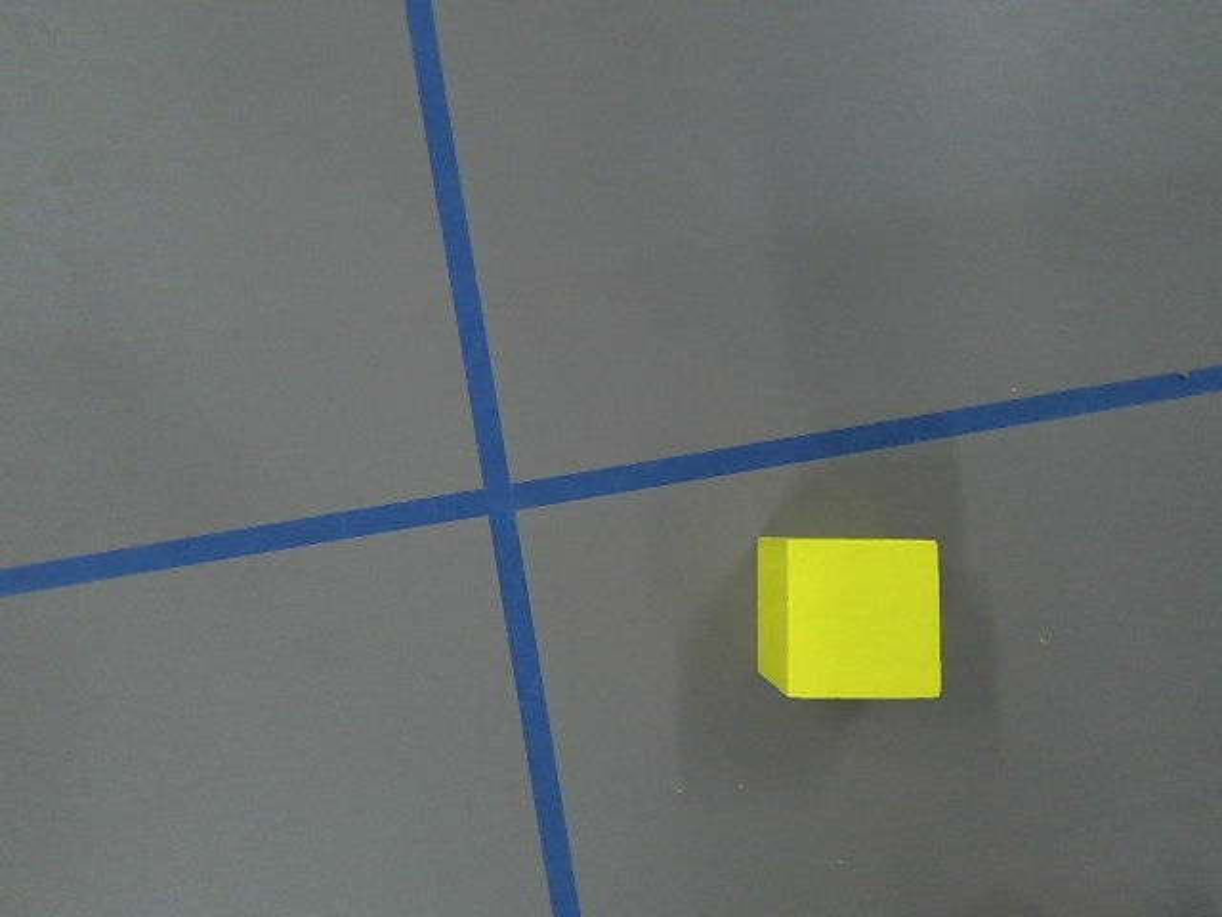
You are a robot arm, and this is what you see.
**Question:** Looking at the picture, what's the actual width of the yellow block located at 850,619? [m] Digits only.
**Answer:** 0.060

